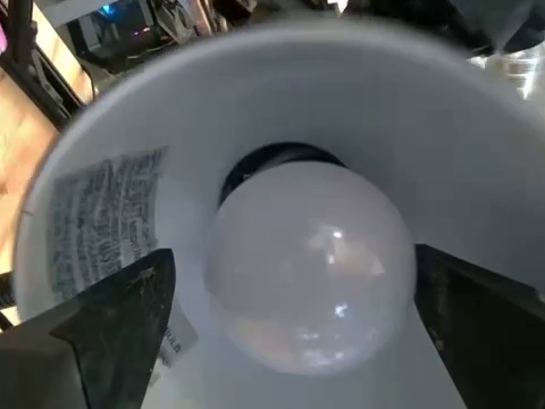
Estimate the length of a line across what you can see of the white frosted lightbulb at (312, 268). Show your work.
True size ~ 5.4 cm
Opposite edges: (209, 255), (413, 281)
Apparent size = sqrt((413 - 209)**2 + (281 - 255)**2) = 206 px
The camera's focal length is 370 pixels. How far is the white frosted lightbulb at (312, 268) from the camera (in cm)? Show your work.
Distance = focal length * true size / apparent size = 370 * 5.4 / 206 = 9.7 cm
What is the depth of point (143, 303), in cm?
9.0
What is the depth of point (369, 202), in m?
0.095
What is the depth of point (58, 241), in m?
0.096
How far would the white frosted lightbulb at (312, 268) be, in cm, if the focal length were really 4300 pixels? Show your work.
Distance = focal length * true size / apparent size = 4300 * 5.4 / 206 = 112.7 cm
